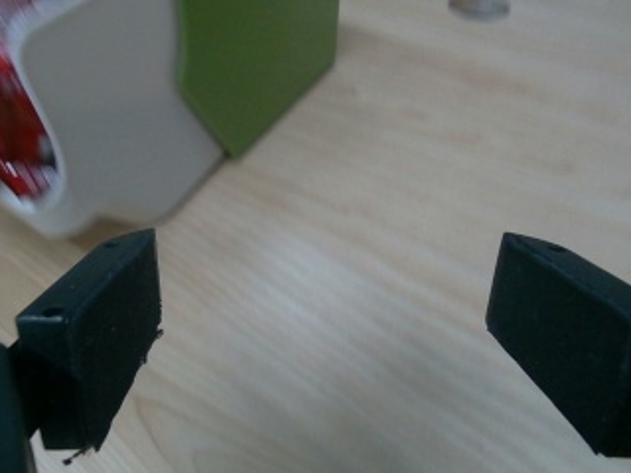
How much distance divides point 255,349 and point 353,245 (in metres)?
0.07

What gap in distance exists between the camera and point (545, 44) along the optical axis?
327 mm

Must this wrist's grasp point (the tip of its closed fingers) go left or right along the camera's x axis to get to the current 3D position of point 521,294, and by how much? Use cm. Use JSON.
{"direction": "right", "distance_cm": 4.1}

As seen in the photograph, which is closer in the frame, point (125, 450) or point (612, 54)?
point (125, 450)

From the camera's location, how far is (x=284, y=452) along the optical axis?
154mm

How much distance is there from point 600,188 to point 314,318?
0.558ft

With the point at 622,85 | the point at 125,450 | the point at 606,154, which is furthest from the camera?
the point at 622,85

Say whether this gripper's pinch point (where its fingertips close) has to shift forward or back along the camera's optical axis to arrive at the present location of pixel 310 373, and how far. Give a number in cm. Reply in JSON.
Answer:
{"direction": "forward", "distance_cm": 5.9}

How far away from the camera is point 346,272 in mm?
201

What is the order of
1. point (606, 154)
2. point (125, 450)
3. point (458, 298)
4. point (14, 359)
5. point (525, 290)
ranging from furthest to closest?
1. point (606, 154)
2. point (458, 298)
3. point (125, 450)
4. point (525, 290)
5. point (14, 359)

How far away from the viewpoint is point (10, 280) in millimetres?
193

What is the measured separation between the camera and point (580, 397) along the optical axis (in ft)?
0.25

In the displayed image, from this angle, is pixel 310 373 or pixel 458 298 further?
pixel 458 298

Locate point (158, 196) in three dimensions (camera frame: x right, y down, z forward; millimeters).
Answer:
(-76, -20, 202)

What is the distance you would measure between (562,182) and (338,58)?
170 millimetres

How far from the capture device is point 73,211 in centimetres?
15.7

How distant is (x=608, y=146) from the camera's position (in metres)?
0.26

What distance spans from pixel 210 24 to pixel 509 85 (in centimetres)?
20.8

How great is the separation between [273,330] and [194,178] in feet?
0.31

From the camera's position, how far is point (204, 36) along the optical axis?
0.579ft

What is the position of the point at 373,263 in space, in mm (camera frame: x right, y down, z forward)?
(27, 12, 204)

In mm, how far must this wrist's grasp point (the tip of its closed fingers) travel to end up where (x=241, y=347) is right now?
82

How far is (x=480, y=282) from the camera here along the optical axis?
0.20m

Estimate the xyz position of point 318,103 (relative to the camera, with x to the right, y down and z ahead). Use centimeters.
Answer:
(0.1, -8.6, 27.9)

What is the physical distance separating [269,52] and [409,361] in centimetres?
16.8

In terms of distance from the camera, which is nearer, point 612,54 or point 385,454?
point 385,454

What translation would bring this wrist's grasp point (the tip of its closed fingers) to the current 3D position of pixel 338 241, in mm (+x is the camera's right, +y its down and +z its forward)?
(11, -4, 99)
